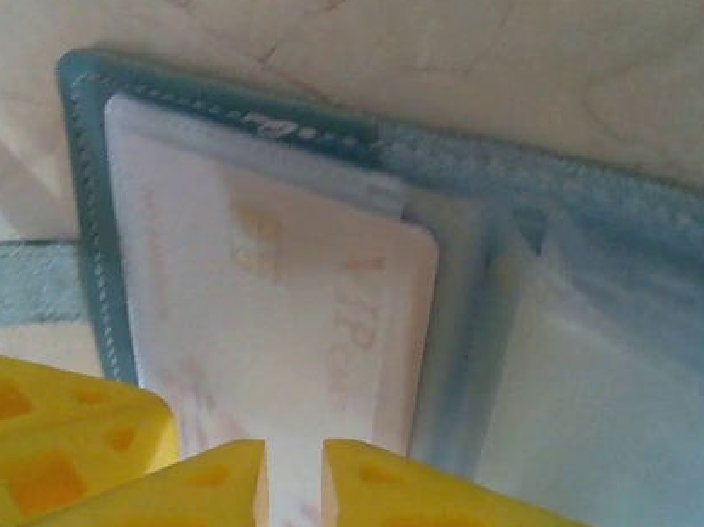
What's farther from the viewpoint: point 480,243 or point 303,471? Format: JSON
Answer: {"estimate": "point 303,471"}
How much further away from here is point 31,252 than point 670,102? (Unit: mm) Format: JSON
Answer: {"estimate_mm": 66}
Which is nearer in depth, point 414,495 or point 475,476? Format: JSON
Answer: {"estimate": "point 414,495"}
